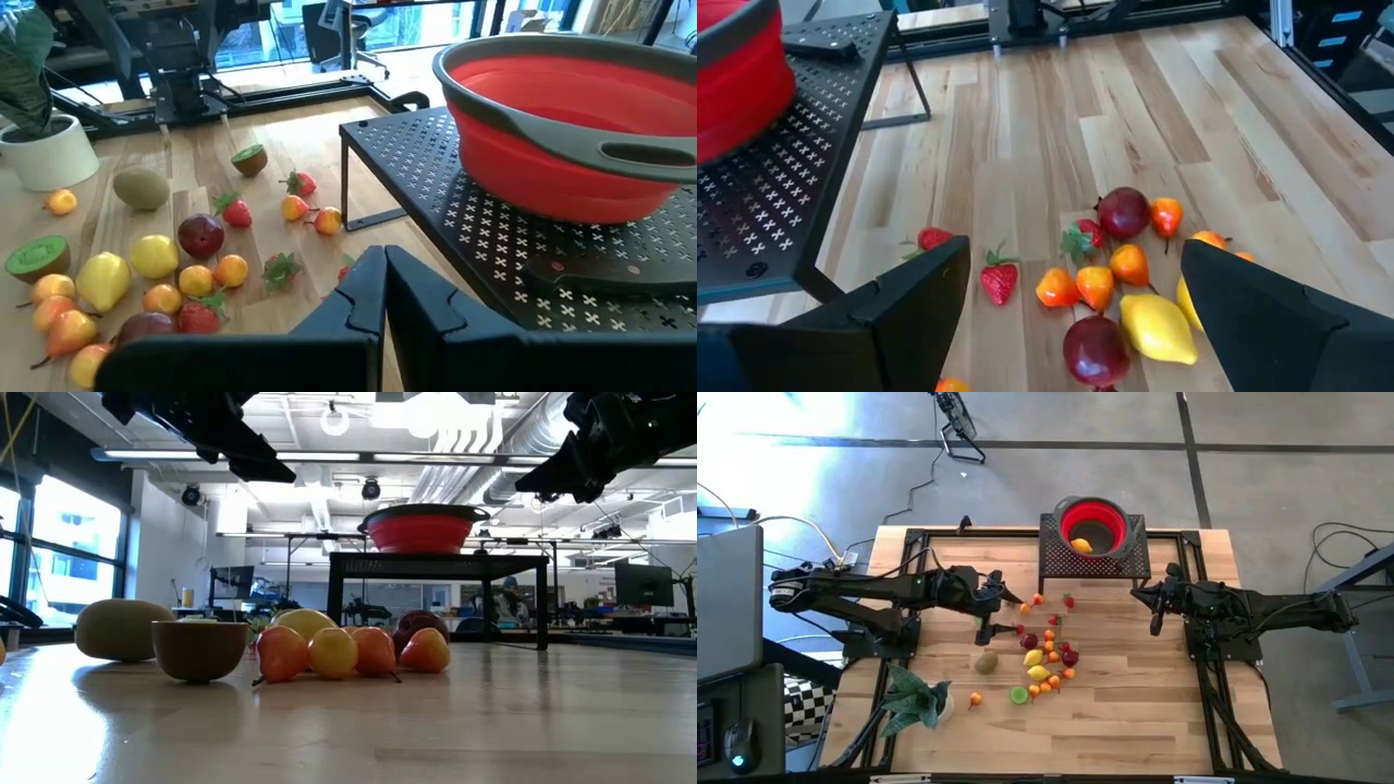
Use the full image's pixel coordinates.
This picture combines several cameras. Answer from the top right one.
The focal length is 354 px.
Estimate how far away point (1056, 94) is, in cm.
52.0
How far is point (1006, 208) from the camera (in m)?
0.386
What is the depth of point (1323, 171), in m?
0.383
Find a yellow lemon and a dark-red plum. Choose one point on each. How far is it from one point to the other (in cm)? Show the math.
Yellow lemon: pixel (1155, 329), depth ≈ 25.4 cm
Dark-red plum: pixel (1094, 349), depth ≈ 24.5 cm
Gap across the image ≈ 4.6 cm
Depth gap = 25.4 - 24.5 = 0.9 cm
Distance = sqrt(gap across the image^2 + depth gap^2) = sqrt(4.6^2 + 0.9^2) = 4.7 cm
